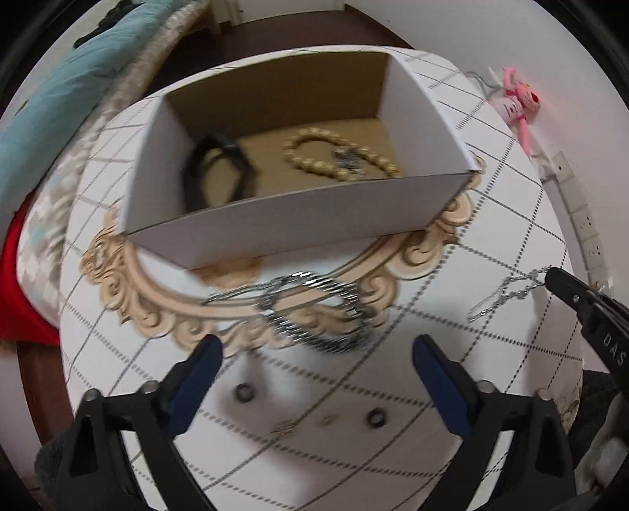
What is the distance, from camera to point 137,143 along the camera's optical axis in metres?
0.20

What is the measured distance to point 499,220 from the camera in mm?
157

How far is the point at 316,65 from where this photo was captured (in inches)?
4.93

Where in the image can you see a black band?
[212,173]

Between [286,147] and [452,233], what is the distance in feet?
0.46

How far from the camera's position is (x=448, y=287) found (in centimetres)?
14.6

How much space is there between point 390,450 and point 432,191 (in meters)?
0.16

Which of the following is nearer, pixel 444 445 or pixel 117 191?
pixel 444 445

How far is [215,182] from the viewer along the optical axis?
169 millimetres

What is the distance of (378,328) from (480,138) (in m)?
0.22

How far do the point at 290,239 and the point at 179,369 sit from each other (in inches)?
3.52

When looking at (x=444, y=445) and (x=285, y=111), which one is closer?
(x=444, y=445)

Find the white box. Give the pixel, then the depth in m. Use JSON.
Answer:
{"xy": [298, 224], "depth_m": 0.119}

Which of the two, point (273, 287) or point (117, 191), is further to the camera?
point (117, 191)

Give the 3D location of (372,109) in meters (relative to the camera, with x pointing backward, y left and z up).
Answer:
(-0.172, -0.048, 0.136)

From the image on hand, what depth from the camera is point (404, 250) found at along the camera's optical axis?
15.3cm

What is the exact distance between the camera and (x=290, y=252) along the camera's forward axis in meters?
0.15

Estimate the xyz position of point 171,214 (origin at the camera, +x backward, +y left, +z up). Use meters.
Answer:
(-0.136, 0.095, 0.035)

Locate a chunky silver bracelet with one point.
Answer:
[315,310]

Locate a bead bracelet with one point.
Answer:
[318,166]

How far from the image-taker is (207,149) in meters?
0.16
